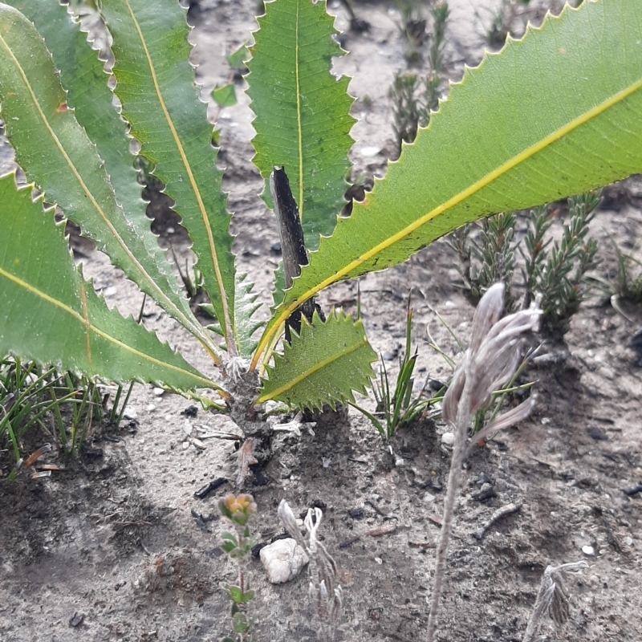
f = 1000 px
The small stone at <282, 560> sits 470 millimeters from the camera.
Width-wise, the dried flower head at <489, 355> comes in at 28 millimeters.
The true width of the small stone at <282, 560> is 19 millimeters.
